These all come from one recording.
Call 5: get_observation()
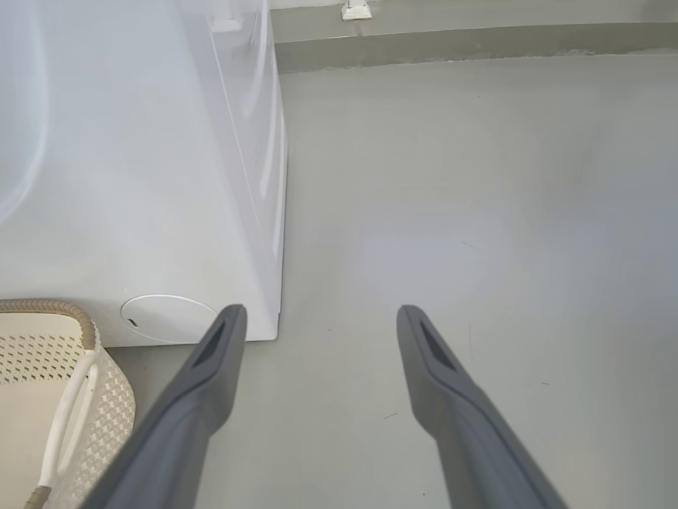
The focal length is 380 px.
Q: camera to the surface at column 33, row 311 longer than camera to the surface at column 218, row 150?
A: yes
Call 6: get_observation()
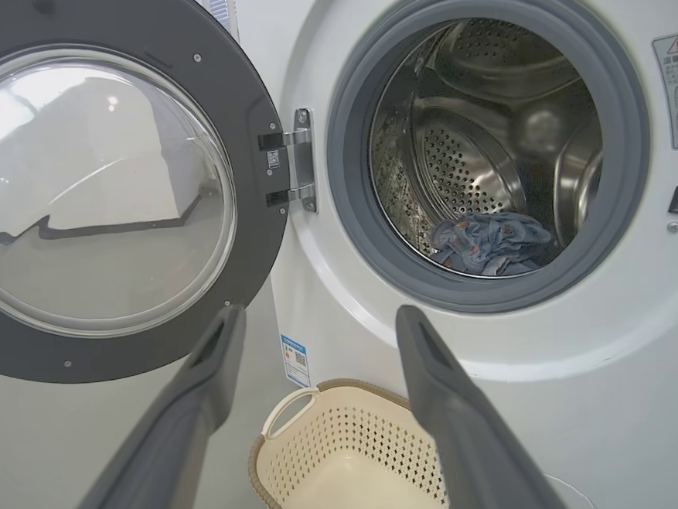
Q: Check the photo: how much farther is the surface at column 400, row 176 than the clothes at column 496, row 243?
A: ~0.162 metres
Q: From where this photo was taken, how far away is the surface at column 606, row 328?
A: ~0.349 metres
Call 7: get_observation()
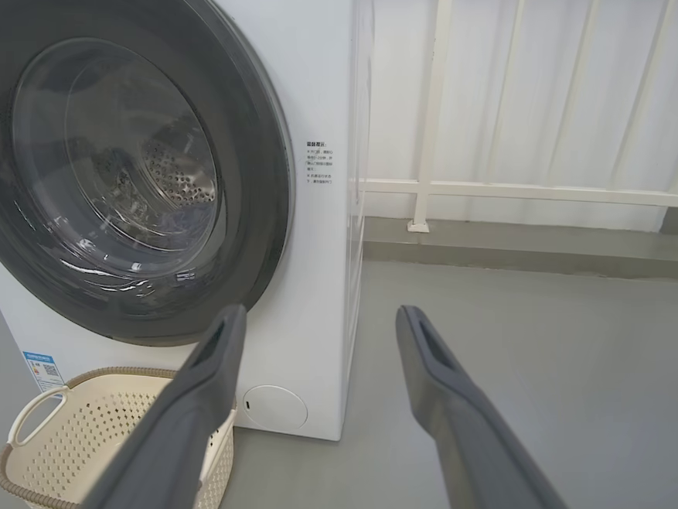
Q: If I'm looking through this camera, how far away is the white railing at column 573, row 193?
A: ~1.144 metres
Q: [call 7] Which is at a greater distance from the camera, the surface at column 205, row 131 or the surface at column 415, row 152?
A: the surface at column 415, row 152
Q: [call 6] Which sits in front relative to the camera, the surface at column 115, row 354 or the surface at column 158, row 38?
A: the surface at column 158, row 38
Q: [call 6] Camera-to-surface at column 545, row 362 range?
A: ~0.394 metres
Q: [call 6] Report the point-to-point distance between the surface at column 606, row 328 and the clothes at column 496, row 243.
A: ~0.207 metres
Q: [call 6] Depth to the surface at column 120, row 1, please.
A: ~0.320 metres
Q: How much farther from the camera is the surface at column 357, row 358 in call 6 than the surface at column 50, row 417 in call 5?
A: 0.167 metres
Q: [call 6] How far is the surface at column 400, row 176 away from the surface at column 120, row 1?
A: ~0.500 metres
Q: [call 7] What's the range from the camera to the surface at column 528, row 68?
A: ~1.055 metres
